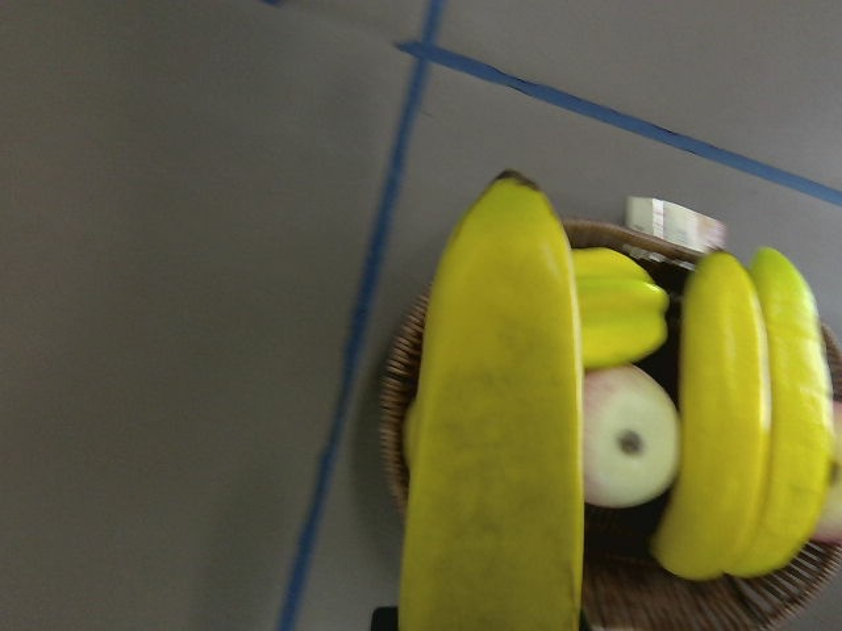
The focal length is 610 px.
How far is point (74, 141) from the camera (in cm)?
33.8
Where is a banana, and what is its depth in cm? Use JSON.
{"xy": [495, 513], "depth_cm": 12.2}
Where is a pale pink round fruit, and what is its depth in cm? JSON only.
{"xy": [629, 437], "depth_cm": 31.4}
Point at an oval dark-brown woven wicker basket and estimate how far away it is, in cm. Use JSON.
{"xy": [626, 592], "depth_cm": 34.9}
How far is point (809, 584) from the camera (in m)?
0.363
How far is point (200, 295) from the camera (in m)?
0.351
